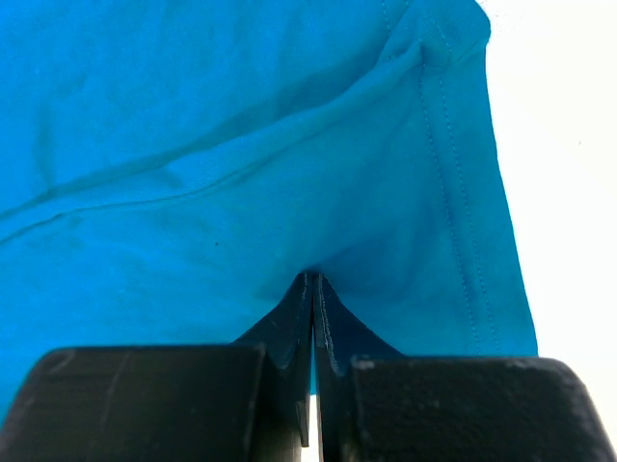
- Tell me how far into the scene the spot at (491, 105) sits, measured from the camera. A rough figure will do. Reply in plain English.
- I'd say 13 centimeters.
- Give the depth of the spot at (64, 146) relative to the camera. A rough figure will do. Reply in plain English.
- Roughly 15 centimeters from the viewpoint.
- the spot at (244, 91) or the spot at (133, 365) nearer to camera
Reply in plain English.
- Should be the spot at (133, 365).
